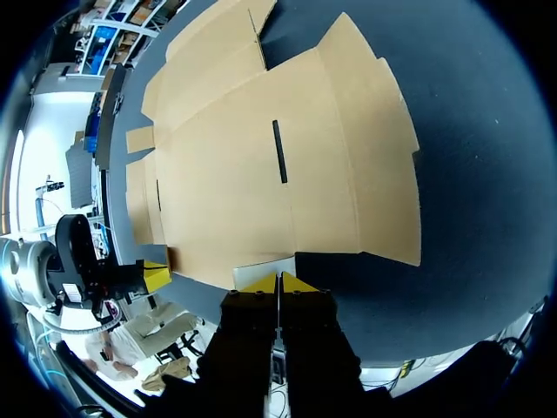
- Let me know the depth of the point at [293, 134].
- 0.112 metres
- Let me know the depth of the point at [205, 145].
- 0.153 metres
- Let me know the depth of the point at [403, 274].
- 0.087 metres
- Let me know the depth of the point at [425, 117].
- 0.070 metres
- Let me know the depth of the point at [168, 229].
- 0.205 metres
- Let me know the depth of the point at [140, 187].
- 0.236 metres
